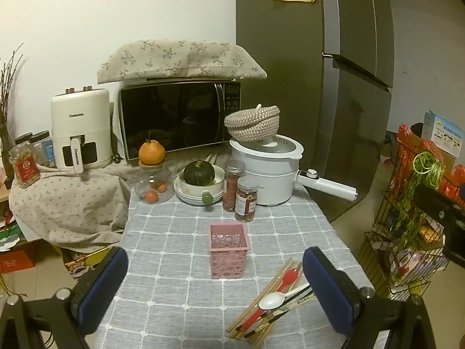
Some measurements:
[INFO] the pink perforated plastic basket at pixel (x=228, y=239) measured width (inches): 3
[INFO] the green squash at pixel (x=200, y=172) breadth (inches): 4
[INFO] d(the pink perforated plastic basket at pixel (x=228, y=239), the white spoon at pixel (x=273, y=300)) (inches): 6
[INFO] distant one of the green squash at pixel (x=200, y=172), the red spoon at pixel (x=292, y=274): green squash
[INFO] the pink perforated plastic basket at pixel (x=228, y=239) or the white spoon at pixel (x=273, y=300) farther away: pink perforated plastic basket
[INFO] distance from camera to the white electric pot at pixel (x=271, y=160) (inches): 21
